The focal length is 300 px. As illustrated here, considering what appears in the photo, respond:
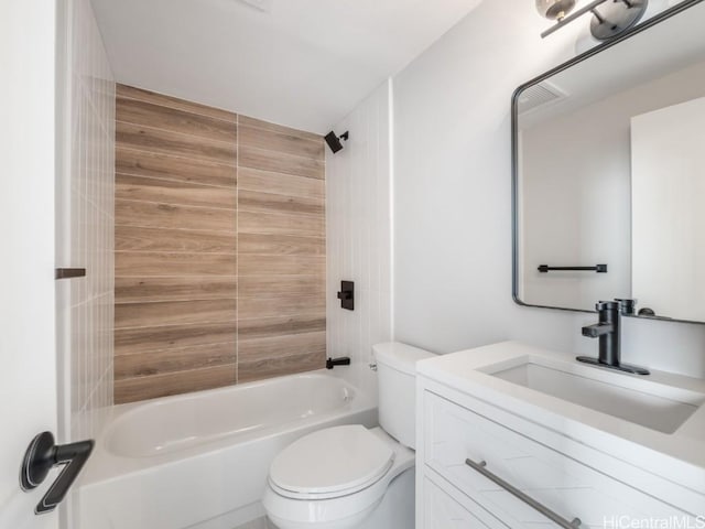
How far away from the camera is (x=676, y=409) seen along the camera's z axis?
69 centimetres

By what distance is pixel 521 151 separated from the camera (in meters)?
1.11

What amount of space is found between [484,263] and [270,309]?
1532 mm

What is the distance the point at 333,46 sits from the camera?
1.48 metres

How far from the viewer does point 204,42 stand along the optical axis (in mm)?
1457

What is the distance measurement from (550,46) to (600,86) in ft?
0.79

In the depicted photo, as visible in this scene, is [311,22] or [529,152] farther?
[311,22]

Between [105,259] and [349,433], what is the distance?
1453 mm

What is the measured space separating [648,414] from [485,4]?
1.48 m

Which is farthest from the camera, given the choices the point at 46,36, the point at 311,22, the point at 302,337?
the point at 302,337

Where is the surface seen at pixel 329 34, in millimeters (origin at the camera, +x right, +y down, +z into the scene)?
(-104, -1056, 1401)

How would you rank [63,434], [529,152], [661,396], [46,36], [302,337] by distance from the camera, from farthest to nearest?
[302,337] → [529,152] → [63,434] → [661,396] → [46,36]

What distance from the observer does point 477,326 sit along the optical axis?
1.26 meters

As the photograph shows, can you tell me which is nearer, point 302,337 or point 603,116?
point 603,116

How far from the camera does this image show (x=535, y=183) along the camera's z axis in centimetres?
107

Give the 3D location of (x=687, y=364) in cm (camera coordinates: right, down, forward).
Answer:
(83, 25, 76)

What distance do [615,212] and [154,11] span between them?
6.13 feet

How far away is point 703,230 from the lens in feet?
2.35

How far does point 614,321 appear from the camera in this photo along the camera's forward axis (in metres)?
0.81

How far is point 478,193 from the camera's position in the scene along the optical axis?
1253 millimetres

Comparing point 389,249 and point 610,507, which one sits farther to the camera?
point 389,249

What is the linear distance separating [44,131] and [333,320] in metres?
1.99

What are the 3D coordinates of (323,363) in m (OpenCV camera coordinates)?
(-0.23, 0.78, 2.40)
